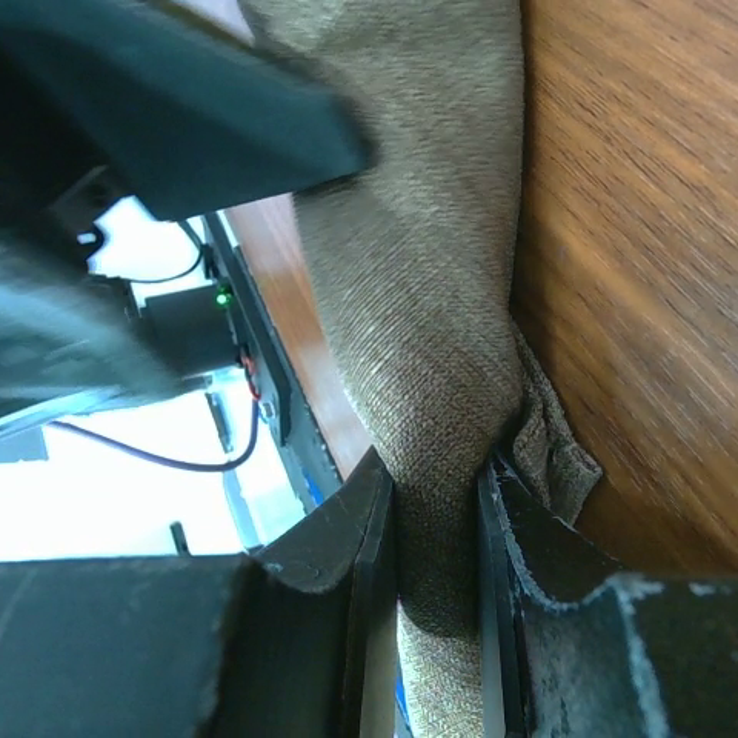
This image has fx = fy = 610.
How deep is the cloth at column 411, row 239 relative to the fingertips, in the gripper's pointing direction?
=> 9 millimetres
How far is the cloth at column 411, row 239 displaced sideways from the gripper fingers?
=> 5 millimetres to the left
